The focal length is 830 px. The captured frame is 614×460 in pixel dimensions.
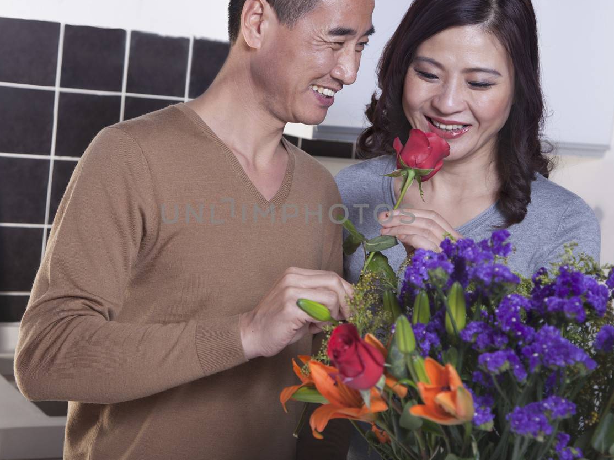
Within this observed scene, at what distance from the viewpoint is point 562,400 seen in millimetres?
530

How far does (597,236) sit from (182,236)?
2.20ft

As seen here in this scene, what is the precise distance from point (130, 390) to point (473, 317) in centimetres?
39

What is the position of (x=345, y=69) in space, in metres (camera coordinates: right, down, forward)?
(0.05, -0.20, 1.04)

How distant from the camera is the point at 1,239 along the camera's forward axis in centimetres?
201

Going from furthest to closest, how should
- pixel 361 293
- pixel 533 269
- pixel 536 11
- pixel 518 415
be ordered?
pixel 536 11
pixel 533 269
pixel 361 293
pixel 518 415

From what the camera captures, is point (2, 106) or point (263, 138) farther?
point (2, 106)

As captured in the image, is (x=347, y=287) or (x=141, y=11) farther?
(x=141, y=11)

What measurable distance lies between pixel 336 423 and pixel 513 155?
1.73 ft

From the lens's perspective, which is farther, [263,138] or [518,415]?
[263,138]

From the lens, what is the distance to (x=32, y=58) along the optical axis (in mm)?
1949

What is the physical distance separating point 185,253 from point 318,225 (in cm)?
22

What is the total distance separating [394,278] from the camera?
0.77m

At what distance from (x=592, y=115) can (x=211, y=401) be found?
141 cm

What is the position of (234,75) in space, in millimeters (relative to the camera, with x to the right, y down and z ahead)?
(-94, -202, 1076)

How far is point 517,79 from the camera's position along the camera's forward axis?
4.18ft

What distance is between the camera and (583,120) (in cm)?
206

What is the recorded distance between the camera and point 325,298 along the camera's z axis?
0.80 metres

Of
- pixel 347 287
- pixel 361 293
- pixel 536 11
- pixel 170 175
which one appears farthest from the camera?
pixel 536 11

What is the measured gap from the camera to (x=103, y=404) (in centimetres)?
100

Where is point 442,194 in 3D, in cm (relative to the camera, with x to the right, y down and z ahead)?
(22, -6, 133)

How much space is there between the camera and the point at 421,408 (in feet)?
1.72

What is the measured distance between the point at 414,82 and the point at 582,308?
29.5 inches
